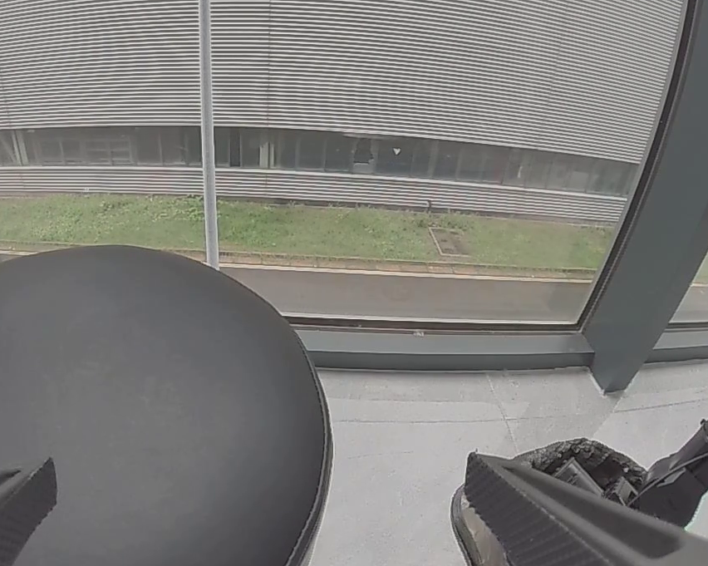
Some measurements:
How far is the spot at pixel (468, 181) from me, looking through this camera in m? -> 0.753 metres.
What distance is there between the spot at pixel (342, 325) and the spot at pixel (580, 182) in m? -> 0.539 metres.
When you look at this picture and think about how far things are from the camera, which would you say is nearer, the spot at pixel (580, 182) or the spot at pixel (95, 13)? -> The spot at pixel (95, 13).
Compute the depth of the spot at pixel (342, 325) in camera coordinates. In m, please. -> 0.882 metres.
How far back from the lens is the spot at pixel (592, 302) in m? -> 0.939 metres.
